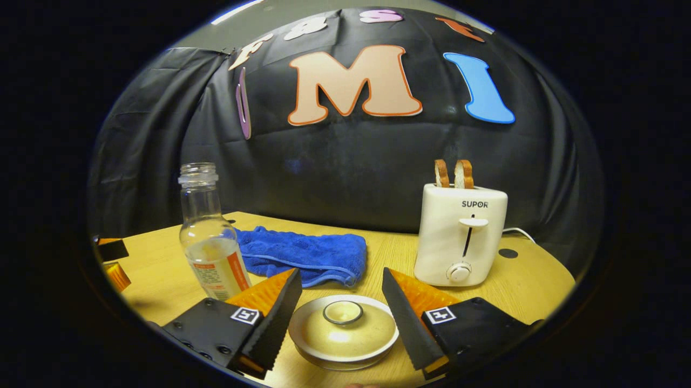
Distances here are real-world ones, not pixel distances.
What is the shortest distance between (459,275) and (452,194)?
134 mm

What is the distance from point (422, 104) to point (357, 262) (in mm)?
459

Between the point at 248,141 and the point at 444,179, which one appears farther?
the point at 248,141

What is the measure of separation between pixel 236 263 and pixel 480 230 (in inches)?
11.54

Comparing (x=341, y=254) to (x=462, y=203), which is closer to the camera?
(x=462, y=203)

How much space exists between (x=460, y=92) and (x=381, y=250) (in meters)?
0.540

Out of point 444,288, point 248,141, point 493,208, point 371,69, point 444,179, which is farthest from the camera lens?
point 248,141

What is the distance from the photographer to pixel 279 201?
61.8 centimetres

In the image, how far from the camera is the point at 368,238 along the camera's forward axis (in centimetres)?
47.8

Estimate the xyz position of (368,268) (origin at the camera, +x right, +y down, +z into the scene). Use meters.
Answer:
(0.046, 0.156, 0.313)

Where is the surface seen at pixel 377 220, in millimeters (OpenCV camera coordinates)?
(98, 75, 514)

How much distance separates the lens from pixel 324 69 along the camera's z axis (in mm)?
405

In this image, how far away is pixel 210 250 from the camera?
0.115m

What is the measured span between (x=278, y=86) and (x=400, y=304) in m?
0.732

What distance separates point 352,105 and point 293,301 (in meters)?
0.501

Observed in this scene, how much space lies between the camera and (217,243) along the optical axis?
0.122 meters

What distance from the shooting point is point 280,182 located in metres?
0.586

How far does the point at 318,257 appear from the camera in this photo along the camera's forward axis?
0.964ft

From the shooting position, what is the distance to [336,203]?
0.543m

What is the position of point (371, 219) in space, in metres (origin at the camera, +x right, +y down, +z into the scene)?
(0.080, 0.072, 0.520)

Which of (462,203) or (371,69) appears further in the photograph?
(371,69)

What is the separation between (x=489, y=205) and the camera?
0.537 feet

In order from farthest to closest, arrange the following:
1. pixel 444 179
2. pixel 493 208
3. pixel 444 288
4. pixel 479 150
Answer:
pixel 479 150
pixel 444 179
pixel 444 288
pixel 493 208
